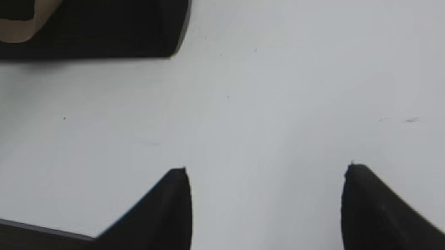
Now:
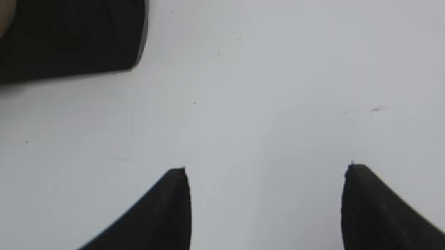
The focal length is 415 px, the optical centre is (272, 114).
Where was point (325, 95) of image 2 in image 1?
[357, 101]
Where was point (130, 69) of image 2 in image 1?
[168, 58]
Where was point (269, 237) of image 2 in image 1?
[287, 237]
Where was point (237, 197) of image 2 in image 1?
[260, 193]
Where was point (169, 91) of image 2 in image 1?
[204, 82]
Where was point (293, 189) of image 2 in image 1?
[316, 192]
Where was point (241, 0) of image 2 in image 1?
out of view
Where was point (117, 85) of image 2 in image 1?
[154, 71]
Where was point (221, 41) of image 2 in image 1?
[259, 37]
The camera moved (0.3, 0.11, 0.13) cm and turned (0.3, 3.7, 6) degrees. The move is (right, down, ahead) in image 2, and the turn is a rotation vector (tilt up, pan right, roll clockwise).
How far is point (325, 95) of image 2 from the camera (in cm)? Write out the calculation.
Match in image 1: (357, 101)
Lens distortion: small
Corrected for the turn = (357, 101) rotated by (-0.3, -3.7, -6) degrees = (328, 96)
Disparity in x = 328 - 325 = 3 px, too small to triangulate
Estimated depth ≈ 40.0 cm
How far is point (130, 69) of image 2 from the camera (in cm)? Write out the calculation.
Match in image 1: (168, 58)
Lens distortion: small
Corrected for the turn = (168, 58) rotated by (-0.3, -3.7, -6) degrees = (134, 72)
Disparity in x = 134 - 130 = 4 px, too small to triangulate
Estimated depth ≈ 41.9 cm
